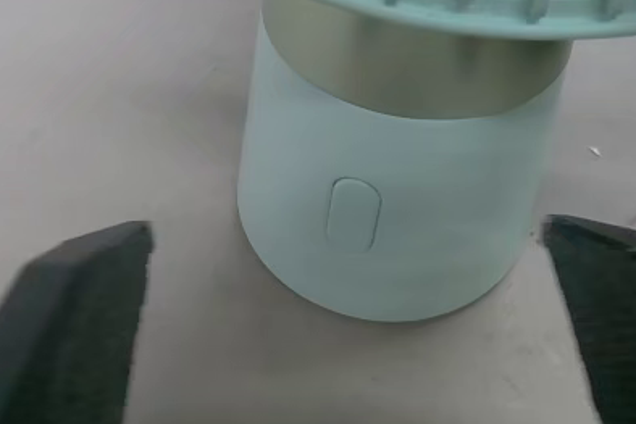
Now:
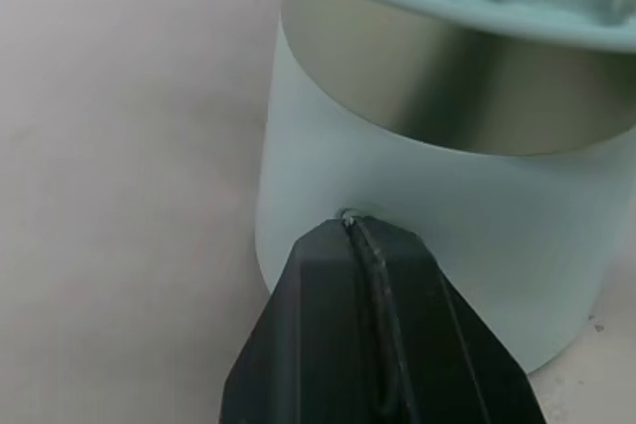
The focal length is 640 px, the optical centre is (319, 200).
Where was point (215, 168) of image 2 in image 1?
[215, 145]
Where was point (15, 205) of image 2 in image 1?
[53, 192]
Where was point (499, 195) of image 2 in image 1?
[444, 144]
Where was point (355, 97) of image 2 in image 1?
[333, 82]
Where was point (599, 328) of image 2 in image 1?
[537, 240]
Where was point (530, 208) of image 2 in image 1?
[468, 151]
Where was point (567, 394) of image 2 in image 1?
[515, 294]
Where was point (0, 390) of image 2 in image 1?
hidden
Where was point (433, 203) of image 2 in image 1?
[397, 155]
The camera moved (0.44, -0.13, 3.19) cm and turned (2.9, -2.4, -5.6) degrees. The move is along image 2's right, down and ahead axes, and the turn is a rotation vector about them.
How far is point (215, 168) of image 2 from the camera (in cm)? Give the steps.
Same point in image 1: (215, 145)
Lens distortion: small
With the camera's turn undone = (215, 145) rotated by (-2.9, 2.4, 5.6) degrees = (247, 169)
Parallax in x = 247 - 215 = 32 px
Pixels from centre = 247 - 319 = -72 px
Depth = (focal length × move right - pixels from centre × move ahead) / parallax = (640 × 0.44 - (-72) × 3.19) / 32 = (281.6 - (-229.68)) / 32 = 511.28 / 32 = 16.0 cm
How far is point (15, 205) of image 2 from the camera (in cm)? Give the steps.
Same point in image 1: (53, 192)
Lens distortion: small
With the camera's turn undone = (53, 192) rotated by (-2.9, 2.4, 5.6) degrees = (84, 200)
Parallax in x = 84 - 15 = 69 px
Pixels from centre = 84 - 319 = -235 px
Depth = (focal length × move right - pixels from centre × move ahead) / parallax = (640 × 0.44 - (-235) × 3.19) / 69 = (281.6 - (-749.65)) / 69 = 1031.25 / 69 = 14.9 cm
